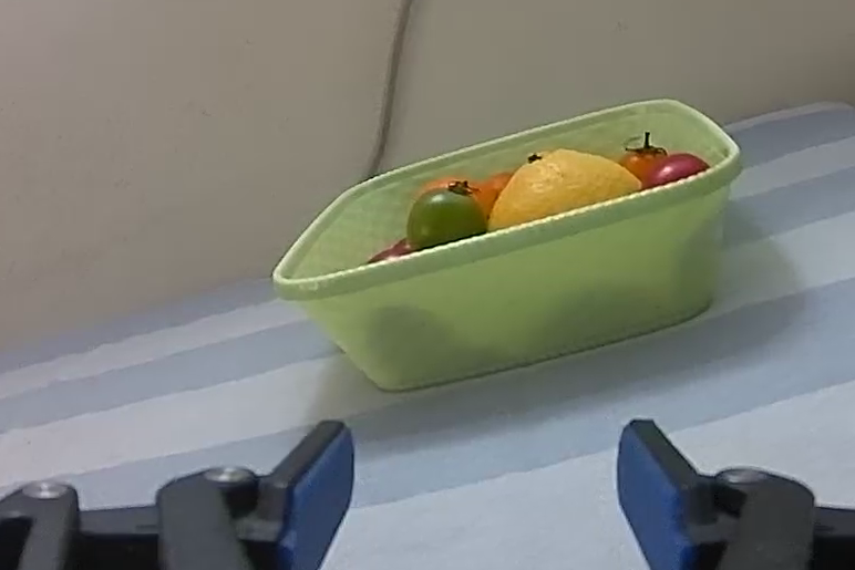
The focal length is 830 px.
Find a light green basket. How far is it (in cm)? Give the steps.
Location: (534, 297)
Edge pixels: (302, 310), (730, 192)
Apparent size = sqrt((730 - 302)^2 + (310 - 192)^2) = 444 px
Real size ≈ 15.4 cm
Distance = focal length * real size / apparent size = 830 * 15.4 / 444 = 28.8 cm
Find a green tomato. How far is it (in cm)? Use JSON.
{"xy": [446, 217], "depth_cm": 31.0}
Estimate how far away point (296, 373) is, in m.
0.352
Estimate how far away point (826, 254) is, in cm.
30.3
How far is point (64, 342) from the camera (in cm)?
53.5
